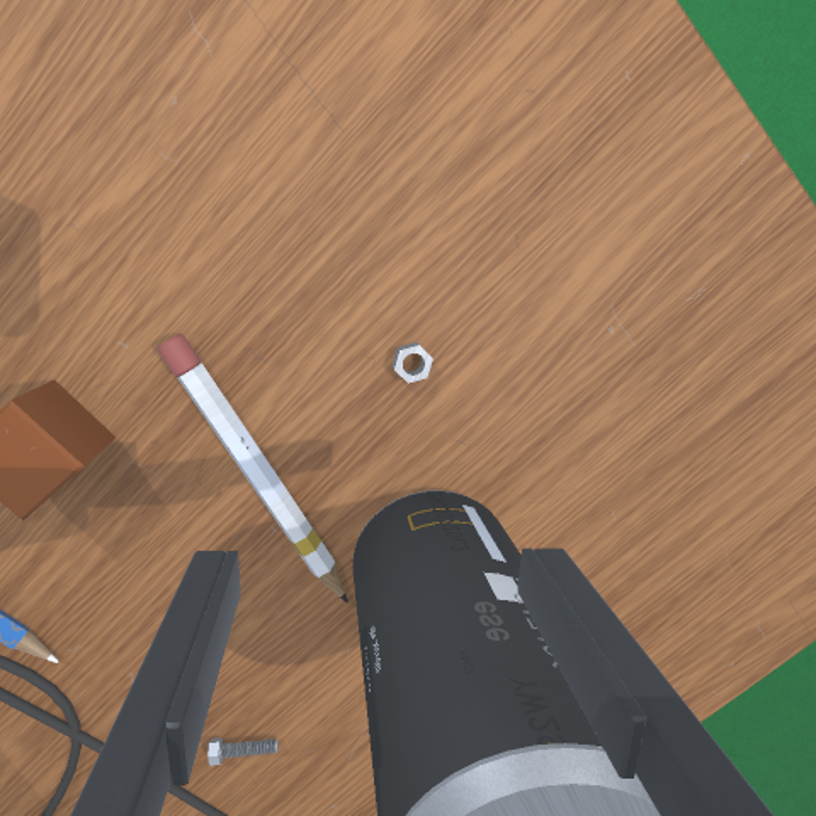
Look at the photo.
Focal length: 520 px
Prompt: Give the up/down error between the gripper's forward axis and the can at (468, 677), measured in the wrist camera view. In centimetres, please. Number only. Positive means down.
Response: 3

Prompt: left/right + up/down from the tool axis to the bolt
In centimetres, please. Number only. Count right and down as positive.
Response: -6, 15

Prompt: How far is the cube from where the picture was taken? In centimetres, please. Number only.
Response: 17

Prompt: The gripper needs to line up with the cube; what side-to-side move does that take? In centimetres, please. Number only. Use signs: + is right.
Response: -11

Prompt: If I want the fingers aimed exactly at the spot at pixel (470, 381), how do I shift them without going forward? In centimetres, please. Number only. Positive means right and down.
Response: 4, -2

Prompt: how much do i slide the jaws over and up or down so they're lined up on the spot at pixel (368, 670)
In centimetres, please. Number only. Use signs: + is right and down.
Response: 0, 5

Prompt: Where does the nut sit laterally compared with the fingertips? In centimetres, please. Number only. Count right as positive.
Response: 2

